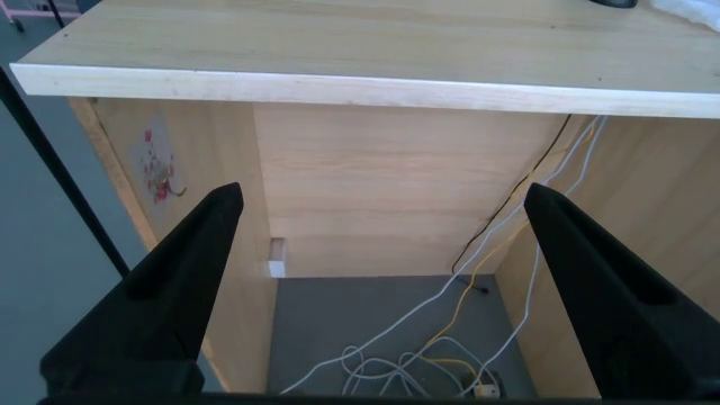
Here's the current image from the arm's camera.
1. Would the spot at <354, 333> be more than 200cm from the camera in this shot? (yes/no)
No
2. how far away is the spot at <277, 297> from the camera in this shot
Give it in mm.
The depth is 1127mm.
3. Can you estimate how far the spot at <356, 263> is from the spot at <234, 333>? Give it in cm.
Roughly 57.2cm in a straight line.
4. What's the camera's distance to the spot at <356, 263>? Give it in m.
1.164m from the camera.
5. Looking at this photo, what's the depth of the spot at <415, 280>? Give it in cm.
The camera is 119.7cm from the spot at <415, 280>.
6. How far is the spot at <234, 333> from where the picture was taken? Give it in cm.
Roughly 63.2cm.
